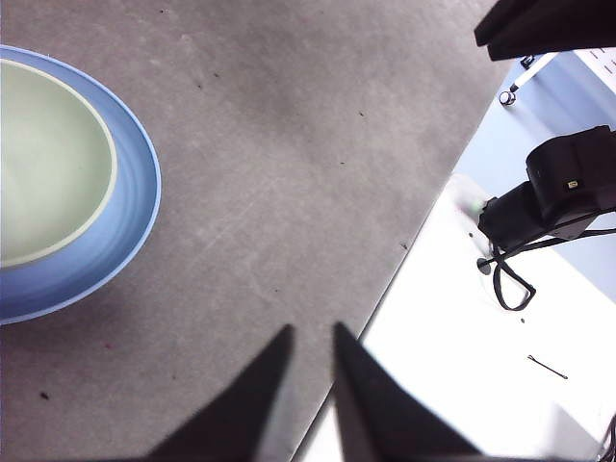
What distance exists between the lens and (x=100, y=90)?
11.30 inches

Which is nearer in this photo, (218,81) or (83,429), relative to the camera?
(83,429)

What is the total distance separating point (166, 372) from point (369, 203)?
248 mm

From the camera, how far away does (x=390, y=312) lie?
0.397 m

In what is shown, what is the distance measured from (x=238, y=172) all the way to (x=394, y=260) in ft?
0.558

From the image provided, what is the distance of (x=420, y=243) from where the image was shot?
451mm

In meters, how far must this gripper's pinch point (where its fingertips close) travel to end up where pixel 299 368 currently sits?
0.227

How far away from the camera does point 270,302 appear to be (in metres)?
0.348

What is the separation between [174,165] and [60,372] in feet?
0.564

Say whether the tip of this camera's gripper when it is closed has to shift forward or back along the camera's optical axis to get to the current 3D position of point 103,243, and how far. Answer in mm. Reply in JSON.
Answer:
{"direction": "forward", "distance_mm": 118}

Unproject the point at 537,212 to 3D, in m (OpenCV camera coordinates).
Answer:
(0.219, -0.019, 0.434)

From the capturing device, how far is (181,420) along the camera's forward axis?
0.284 m

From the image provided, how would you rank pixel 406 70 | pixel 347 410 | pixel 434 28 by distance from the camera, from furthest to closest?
pixel 434 28
pixel 406 70
pixel 347 410

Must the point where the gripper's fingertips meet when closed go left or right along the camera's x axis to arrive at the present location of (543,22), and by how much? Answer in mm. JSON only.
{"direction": "right", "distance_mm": 86}

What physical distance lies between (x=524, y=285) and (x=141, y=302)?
0.406 metres

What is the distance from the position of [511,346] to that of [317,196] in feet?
0.823

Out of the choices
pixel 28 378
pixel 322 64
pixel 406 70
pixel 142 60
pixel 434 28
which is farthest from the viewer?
pixel 434 28

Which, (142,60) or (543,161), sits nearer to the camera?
(142,60)

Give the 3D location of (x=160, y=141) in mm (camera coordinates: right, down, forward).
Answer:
(-127, -74, 359)

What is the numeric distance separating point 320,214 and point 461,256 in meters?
0.170

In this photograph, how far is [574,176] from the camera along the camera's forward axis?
0.394 m

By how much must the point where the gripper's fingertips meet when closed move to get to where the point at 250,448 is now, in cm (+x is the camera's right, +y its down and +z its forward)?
(-1.1, 0.5, -5.3)

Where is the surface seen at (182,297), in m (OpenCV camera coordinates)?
(-0.096, 0.048, 0.317)

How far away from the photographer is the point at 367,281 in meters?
0.400

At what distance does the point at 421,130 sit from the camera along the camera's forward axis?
1.748ft

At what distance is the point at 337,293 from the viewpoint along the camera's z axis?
0.380m

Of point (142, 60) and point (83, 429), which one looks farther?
point (142, 60)
